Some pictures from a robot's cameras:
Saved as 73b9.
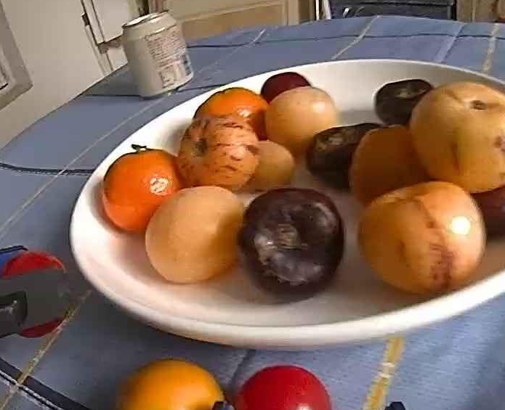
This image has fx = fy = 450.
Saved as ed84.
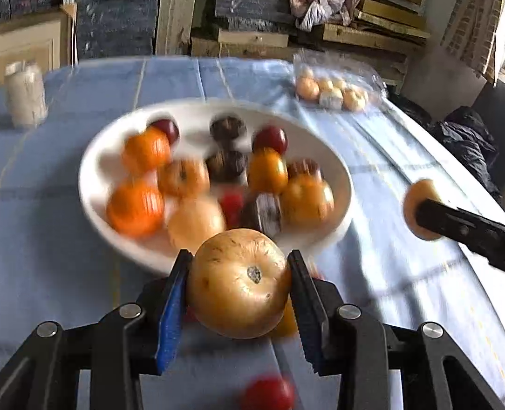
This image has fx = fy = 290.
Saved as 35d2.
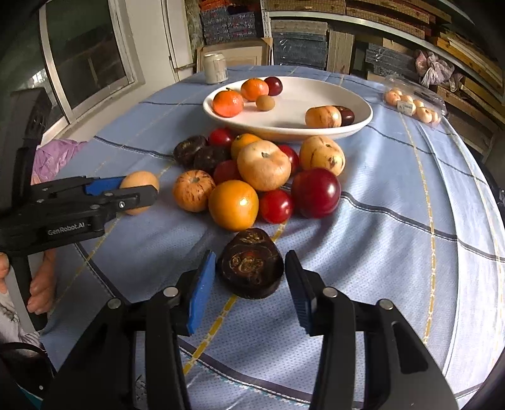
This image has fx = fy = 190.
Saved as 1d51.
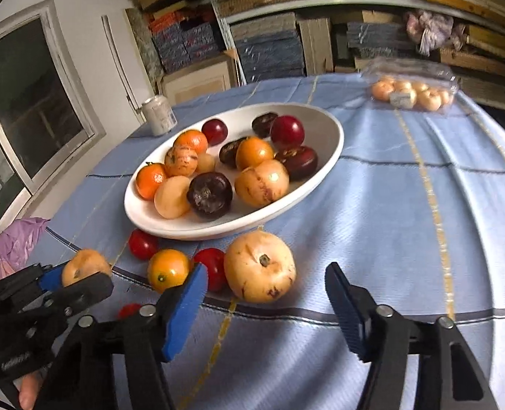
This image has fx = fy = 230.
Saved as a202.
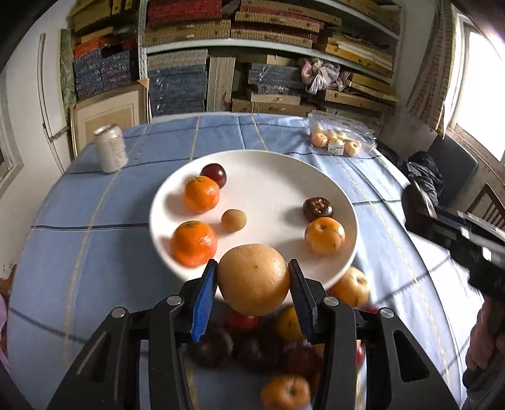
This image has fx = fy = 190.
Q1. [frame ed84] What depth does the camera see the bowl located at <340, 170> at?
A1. Around 0.280 m.

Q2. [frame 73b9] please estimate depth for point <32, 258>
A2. Roughly 0.151 m.

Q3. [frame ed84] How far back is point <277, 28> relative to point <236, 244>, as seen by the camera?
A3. The gap is 1.089 m.

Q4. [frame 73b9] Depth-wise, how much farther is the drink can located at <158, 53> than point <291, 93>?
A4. My estimate is 0.209 m.

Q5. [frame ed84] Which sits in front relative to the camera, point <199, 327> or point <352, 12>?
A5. It looks like point <199, 327> is nearer.

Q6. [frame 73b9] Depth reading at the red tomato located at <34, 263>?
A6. 0.149 m.

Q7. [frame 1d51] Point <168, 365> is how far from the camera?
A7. I'd estimate 0.122 m.

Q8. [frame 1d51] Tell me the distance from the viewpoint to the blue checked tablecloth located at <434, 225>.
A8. The depth is 0.139 m.

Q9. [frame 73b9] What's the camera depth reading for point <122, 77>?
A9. Around 0.596 m.

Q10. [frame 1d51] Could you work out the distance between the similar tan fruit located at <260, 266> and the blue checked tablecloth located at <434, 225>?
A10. Roughly 0.145 m in a straight line.

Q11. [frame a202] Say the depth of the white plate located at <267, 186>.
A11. 0.301 m, roughly.

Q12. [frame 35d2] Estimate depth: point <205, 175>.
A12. 0.167 m.

